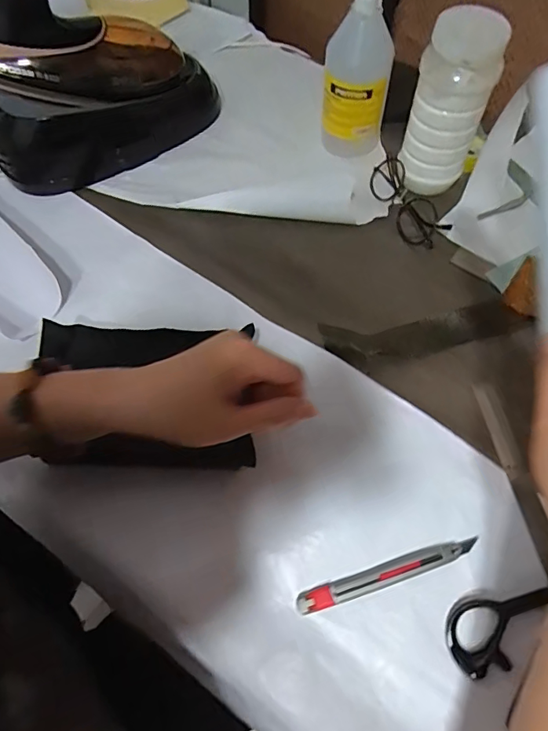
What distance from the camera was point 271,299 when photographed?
0.53 metres

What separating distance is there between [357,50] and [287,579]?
556mm

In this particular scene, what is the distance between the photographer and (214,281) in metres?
0.53

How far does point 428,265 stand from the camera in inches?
21.20

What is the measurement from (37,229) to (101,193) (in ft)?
0.31

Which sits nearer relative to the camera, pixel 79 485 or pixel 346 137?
pixel 79 485

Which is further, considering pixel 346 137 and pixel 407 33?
pixel 407 33

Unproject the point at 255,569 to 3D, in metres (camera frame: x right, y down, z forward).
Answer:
(-0.015, 0.169, 0.381)

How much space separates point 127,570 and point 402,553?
0.23 metres

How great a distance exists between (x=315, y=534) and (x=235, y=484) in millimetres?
82

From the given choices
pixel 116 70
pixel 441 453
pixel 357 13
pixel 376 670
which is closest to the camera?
pixel 376 670

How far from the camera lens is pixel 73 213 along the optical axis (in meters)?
0.58

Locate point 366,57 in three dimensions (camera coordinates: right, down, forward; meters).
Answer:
(0.105, -0.350, 0.522)

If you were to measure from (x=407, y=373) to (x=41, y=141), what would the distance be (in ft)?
1.74

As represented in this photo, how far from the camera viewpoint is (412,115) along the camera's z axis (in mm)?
517

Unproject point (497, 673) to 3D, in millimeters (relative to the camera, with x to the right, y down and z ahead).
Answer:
(165, 227, 339)

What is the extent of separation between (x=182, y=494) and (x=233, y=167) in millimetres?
452

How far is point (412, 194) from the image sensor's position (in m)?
0.56

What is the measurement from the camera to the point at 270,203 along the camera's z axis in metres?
0.56

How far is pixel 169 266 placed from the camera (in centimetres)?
53.7

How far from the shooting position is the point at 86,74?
0.57m

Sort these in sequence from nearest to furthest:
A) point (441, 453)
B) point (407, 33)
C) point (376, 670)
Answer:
point (376, 670) < point (441, 453) < point (407, 33)

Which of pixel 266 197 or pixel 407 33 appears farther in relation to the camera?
pixel 407 33
